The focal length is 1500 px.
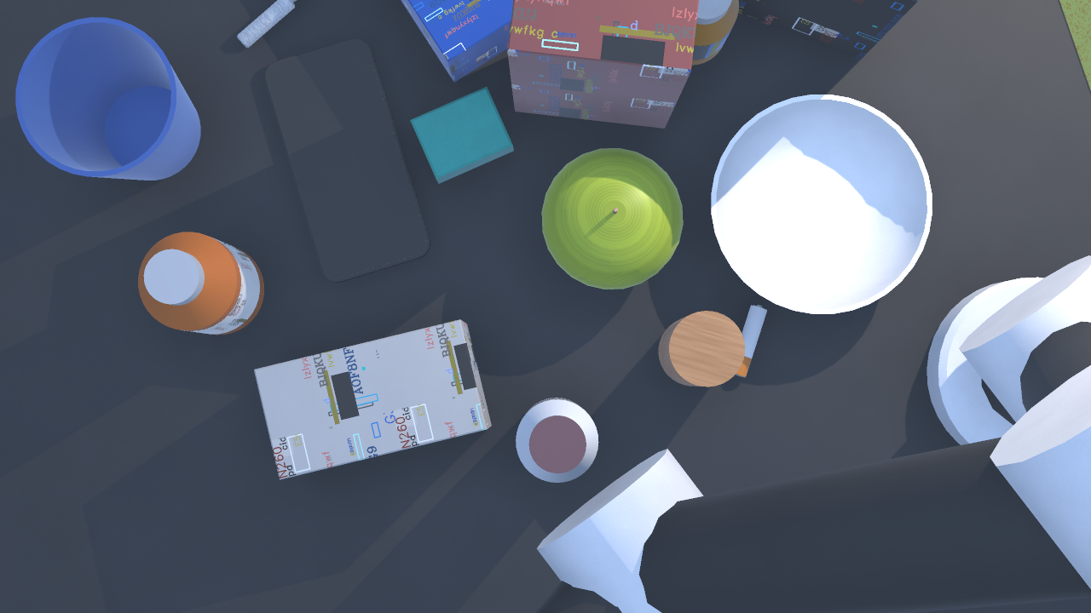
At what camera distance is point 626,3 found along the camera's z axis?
0.762 meters

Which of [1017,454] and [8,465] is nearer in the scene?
[1017,454]

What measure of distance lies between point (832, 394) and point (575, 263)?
187 mm

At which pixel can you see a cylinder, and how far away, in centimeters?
(701,349), 84.6 centimeters

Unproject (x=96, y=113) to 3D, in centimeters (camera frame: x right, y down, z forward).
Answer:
(-27.5, -11.8, 91.7)

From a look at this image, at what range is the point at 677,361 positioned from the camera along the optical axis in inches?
33.29

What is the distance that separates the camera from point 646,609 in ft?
2.498

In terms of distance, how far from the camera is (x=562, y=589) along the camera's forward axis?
78.9 centimetres

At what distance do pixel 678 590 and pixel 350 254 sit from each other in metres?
0.313

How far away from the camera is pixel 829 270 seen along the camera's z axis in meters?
0.923

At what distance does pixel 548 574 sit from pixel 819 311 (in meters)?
0.231

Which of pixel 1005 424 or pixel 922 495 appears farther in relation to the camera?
pixel 1005 424

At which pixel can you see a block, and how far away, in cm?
(462, 134), 90.9 cm

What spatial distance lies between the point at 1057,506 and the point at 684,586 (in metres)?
0.241

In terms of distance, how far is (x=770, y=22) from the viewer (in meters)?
0.930

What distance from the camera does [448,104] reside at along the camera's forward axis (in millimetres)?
911

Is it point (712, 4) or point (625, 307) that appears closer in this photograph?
point (712, 4)

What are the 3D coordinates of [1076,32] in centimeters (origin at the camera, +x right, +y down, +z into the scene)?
(55.1, -28.4, 155.1)

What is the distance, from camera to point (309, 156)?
3.037 feet
